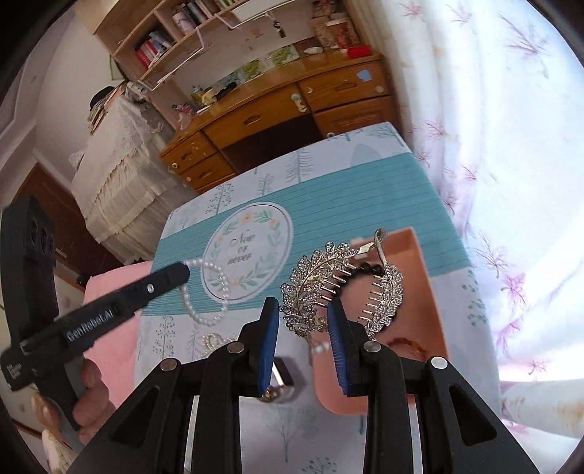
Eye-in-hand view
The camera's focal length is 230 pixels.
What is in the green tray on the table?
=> The tray is pink, not green, and it holds a dark round band and a brown band, among other things.
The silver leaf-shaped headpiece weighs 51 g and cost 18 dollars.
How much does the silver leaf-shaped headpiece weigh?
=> 51 g
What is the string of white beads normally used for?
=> It is normally worn as jewelry.
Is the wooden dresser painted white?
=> No, the dresser is brown wood.
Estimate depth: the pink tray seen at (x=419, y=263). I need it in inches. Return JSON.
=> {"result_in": 8.5}
